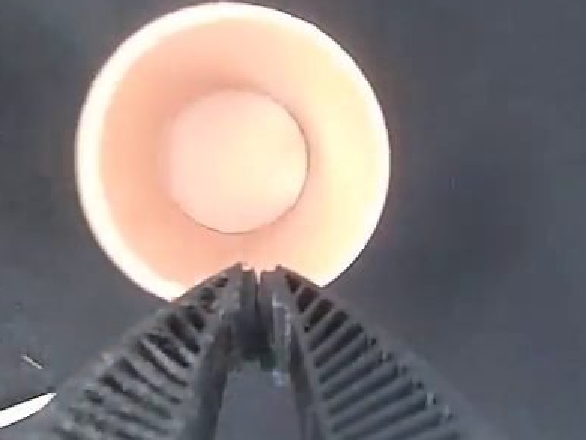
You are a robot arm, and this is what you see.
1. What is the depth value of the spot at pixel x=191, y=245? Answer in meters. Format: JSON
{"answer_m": 0.233}
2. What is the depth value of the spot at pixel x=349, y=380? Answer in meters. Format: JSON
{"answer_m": 0.104}
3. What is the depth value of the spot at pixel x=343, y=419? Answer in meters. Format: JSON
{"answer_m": 0.095}
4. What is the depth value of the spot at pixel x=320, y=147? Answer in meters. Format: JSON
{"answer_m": 0.246}
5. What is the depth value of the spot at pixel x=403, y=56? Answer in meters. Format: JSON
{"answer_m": 0.271}
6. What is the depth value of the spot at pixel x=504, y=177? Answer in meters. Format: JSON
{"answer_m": 0.279}
